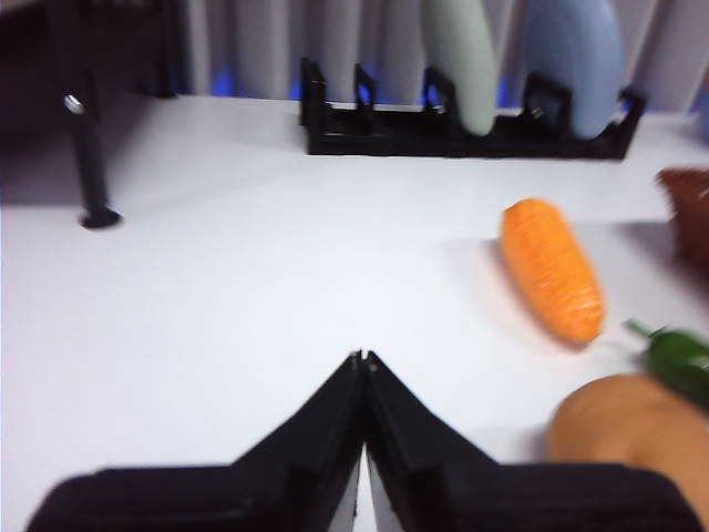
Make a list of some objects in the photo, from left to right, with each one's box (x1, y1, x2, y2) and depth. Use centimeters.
- black metal stand: [300, 59, 646, 160]; 61.1 cm
- orange carrot: [501, 198, 605, 342]; 33.6 cm
- blue plate: [523, 0, 625, 140]; 54.3 cm
- brown potato: [547, 375, 709, 531]; 19.7 cm
- green pepper: [625, 320, 709, 408]; 27.6 cm

